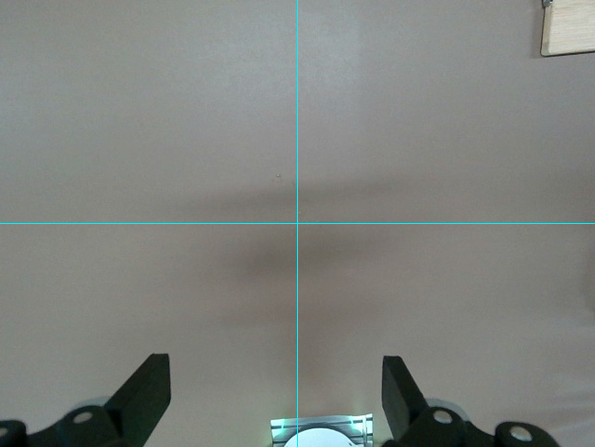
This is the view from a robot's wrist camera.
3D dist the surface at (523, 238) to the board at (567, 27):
30.8 centimeters
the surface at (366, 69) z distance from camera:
50.4 centimeters
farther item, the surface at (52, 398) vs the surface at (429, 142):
the surface at (52, 398)
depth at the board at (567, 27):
49.3 centimeters
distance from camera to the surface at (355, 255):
59.2 centimeters
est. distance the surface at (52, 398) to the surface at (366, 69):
79.9 centimeters
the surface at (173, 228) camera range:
57.4 centimeters
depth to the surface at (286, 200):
56.2 centimeters
